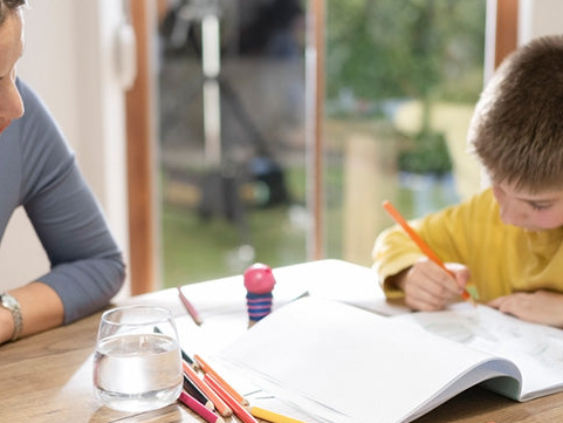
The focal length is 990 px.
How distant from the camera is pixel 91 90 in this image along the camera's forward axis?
8.39ft

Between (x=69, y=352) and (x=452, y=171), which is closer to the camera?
(x=69, y=352)

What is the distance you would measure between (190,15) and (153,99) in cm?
29

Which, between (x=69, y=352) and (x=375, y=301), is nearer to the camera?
(x=69, y=352)

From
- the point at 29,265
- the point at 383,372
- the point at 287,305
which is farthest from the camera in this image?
the point at 29,265

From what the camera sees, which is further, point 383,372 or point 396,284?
point 396,284

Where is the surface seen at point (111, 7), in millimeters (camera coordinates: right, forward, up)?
(-441, 2579, 529)

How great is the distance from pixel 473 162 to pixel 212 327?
1.45 meters

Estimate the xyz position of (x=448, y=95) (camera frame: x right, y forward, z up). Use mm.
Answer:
(448, 2643, 310)

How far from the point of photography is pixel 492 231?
158 cm

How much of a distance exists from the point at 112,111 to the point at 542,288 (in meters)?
1.46

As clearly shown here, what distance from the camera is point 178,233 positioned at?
3074 mm

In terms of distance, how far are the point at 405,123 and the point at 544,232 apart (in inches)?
50.2

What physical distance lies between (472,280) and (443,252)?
66 mm

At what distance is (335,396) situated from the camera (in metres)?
1.04

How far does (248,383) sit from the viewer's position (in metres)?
1.10

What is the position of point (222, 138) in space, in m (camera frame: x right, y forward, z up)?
(-0.18, 3.08, 0.23)

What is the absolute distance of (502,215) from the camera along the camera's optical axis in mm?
1434

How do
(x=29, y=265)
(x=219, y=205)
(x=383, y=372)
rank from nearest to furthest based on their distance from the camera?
(x=383, y=372)
(x=29, y=265)
(x=219, y=205)

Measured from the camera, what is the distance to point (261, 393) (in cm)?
107

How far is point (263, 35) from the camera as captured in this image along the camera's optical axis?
9.47 ft

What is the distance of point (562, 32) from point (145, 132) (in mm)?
1139

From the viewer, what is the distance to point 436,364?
1047 mm
